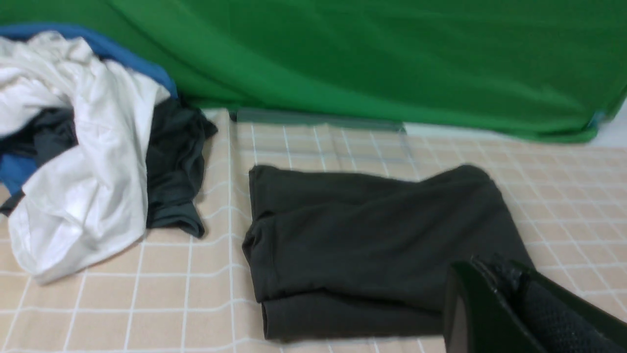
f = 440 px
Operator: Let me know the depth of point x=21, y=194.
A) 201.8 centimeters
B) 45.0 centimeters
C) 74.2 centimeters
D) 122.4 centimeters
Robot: B) 45.0 centimeters
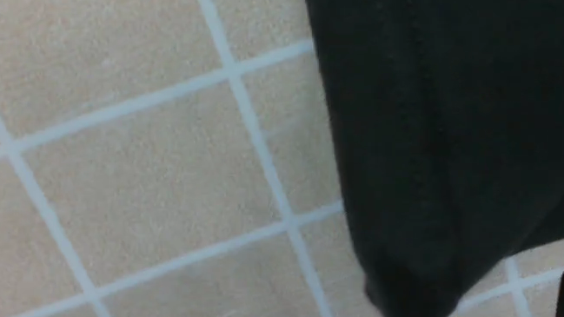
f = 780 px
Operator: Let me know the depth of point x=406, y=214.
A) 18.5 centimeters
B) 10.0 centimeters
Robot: A) 18.5 centimeters
